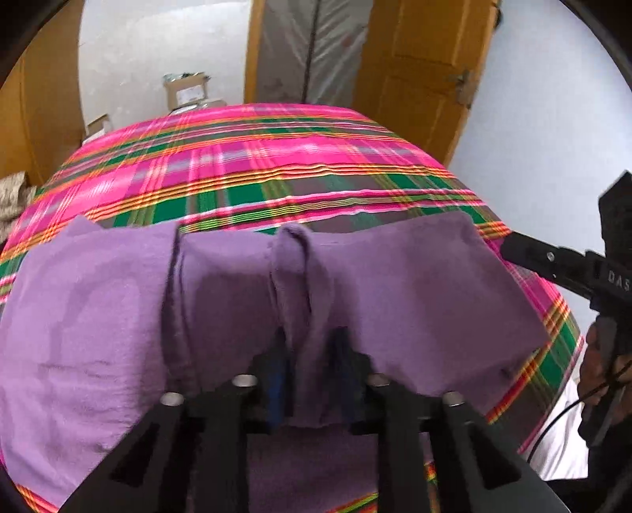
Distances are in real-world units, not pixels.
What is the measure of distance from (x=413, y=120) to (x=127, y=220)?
1311mm

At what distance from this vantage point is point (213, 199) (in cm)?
21.4

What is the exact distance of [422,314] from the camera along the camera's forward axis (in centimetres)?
13.0

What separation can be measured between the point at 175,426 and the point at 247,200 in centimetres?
20.3

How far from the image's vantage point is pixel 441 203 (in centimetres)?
27.3

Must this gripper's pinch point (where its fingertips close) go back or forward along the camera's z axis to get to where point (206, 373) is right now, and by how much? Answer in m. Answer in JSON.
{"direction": "back", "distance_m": 0.026}

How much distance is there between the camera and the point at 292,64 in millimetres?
1174

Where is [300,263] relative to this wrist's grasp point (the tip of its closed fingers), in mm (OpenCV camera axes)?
(-8, -39, 12)

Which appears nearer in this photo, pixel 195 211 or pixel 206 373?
pixel 206 373

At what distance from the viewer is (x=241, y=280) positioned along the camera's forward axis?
0.449 feet

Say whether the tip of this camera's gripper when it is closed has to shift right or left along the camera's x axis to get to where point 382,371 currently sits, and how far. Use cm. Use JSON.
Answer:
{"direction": "right", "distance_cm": 3.3}

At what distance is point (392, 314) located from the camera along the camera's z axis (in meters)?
0.128

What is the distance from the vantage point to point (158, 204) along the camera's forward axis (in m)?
0.202

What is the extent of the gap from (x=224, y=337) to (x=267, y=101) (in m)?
1.721

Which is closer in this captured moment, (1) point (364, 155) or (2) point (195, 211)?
(2) point (195, 211)

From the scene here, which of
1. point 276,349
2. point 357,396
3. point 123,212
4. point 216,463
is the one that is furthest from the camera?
point 123,212

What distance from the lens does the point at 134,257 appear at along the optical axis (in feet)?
0.386

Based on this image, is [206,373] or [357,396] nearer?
[357,396]

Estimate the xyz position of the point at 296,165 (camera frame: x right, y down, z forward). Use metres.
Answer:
(-0.021, -0.128, 0.276)

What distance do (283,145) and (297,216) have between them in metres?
0.174

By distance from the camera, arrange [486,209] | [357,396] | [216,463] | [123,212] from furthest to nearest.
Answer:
[486,209] > [123,212] > [357,396] > [216,463]

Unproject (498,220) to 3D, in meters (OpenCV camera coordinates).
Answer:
(0.277, -0.076, 0.284)

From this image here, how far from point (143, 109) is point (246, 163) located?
122.5cm

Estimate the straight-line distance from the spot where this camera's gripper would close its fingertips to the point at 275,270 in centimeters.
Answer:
4.2

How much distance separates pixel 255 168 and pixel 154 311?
0.704 ft

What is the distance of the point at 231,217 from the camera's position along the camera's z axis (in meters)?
0.199

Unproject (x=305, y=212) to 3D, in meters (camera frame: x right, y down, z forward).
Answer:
(-0.008, -0.054, 0.216)
